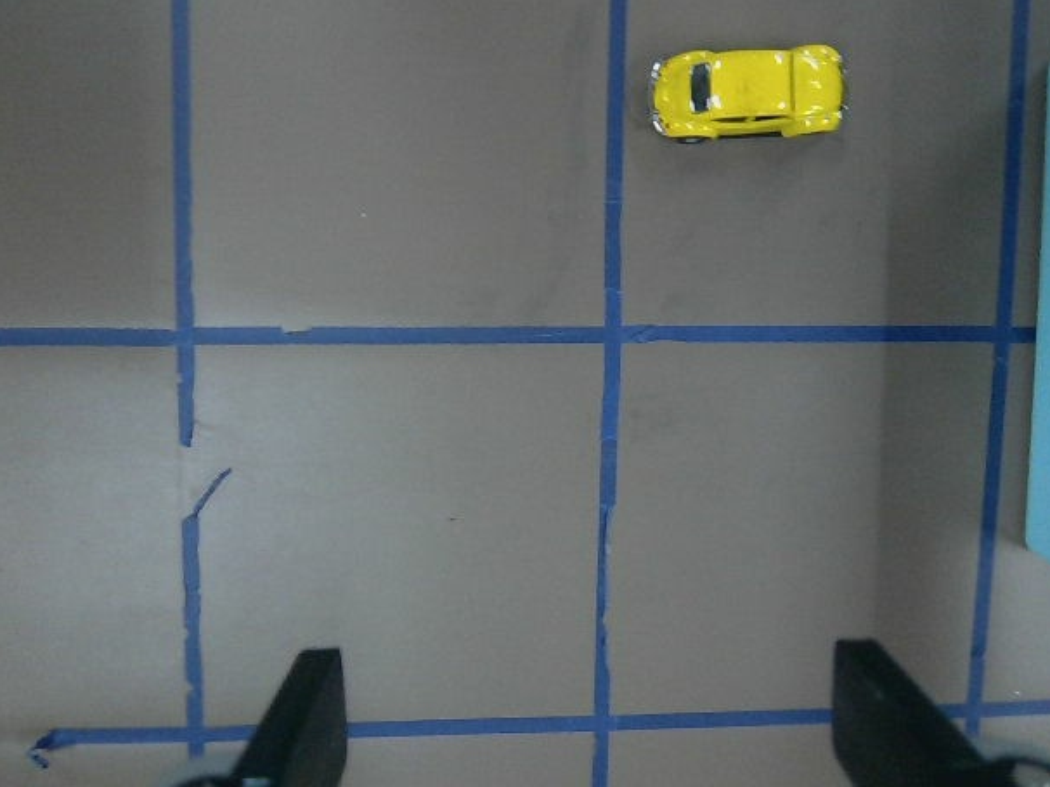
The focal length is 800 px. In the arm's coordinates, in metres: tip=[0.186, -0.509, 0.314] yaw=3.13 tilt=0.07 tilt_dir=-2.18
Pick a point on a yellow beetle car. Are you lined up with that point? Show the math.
Yellow beetle car: pixel (711, 94)
Spot straight below the gripper: (524, 450)
Gap right in the picture ~ 0.104 m
Gap up in the picture ~ 0.199 m
Picture right, in the arm's axes = (cos(yaw), sin(yaw)) = (cos(3.13), sin(3.13)) = (-1.000, 0.012)
Picture up, in the arm's axes = (-sin(yaw), cos(yaw)) = (-0.012, -1.000)
Move = gap right * picture right + gap up * picture up = 0.104 * (-1.000, 0.012) + 0.199 * (-0.012, -1.000) = (-0.106, -0.198) m
Target = tip + move = (0.186, -0.509) + (-0.106, -0.198) = (0.080, -0.707) m
Distance to move = sqrt((-0.106)**2 + (-0.198)**2) = 0.225 m
Lined up (within 0.02 m)? 0.225 >= 0.02, so no
